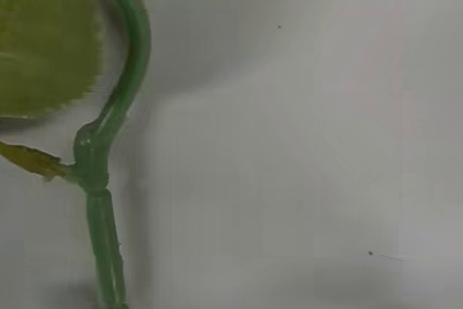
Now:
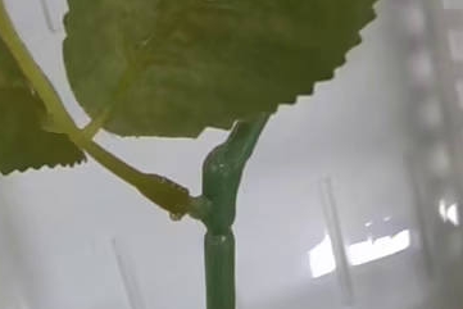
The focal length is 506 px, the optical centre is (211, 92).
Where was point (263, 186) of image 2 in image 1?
out of view
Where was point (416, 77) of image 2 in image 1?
out of view
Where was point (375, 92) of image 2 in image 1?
out of view
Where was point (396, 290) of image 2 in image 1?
out of view
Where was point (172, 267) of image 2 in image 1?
out of view
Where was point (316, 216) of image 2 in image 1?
out of view
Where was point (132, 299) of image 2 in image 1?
out of view
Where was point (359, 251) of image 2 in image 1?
out of view
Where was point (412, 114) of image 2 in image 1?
out of view
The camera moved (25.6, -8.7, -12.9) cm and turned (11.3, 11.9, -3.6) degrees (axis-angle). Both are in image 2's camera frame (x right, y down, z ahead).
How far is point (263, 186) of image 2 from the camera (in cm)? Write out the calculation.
In image 1: out of view, so can't triangulate
Estimated depth ≈ 24.9 cm
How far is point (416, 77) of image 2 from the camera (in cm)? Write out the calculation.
In image 1: out of view, so can't triangulate
Estimated depth ≈ 25.4 cm
